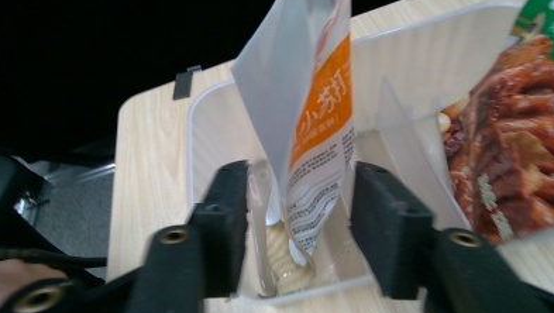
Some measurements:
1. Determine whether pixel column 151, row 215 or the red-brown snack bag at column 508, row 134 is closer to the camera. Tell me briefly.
The red-brown snack bag at column 508, row 134, by the look of it.
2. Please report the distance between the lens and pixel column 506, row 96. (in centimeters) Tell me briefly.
About 19.1cm from the camera.
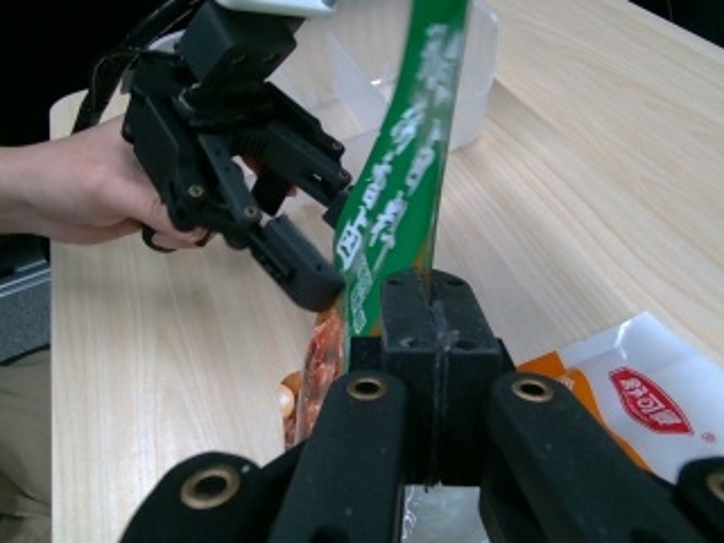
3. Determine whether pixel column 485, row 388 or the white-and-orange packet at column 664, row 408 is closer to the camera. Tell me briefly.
Pixel column 485, row 388, by the look of it.
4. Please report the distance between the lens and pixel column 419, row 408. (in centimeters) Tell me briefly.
About 7.7cm from the camera.
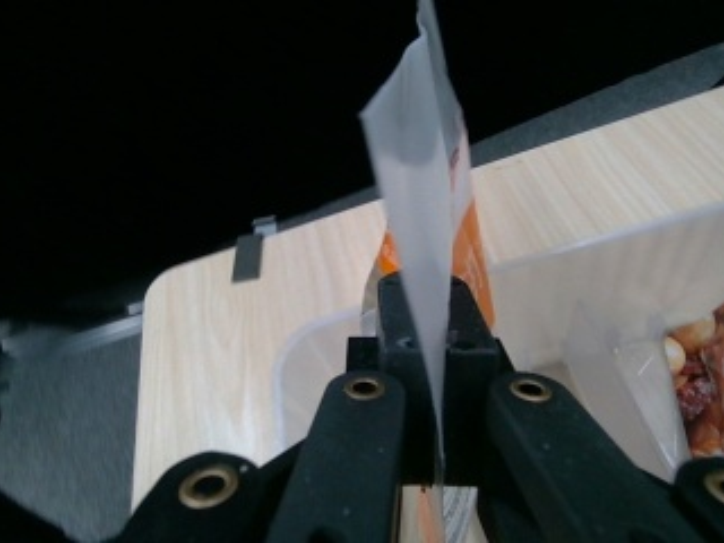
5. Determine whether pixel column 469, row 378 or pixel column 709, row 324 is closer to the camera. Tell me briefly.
Pixel column 469, row 378, by the look of it.
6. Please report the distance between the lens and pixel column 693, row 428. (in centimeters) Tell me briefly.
About 23.5cm from the camera.
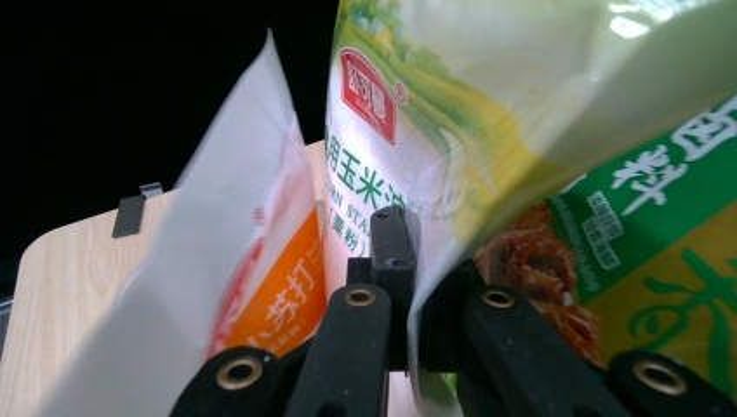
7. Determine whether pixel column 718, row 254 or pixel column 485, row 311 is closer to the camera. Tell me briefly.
Pixel column 485, row 311, by the look of it.
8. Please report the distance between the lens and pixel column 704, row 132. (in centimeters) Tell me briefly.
About 12.8cm from the camera.
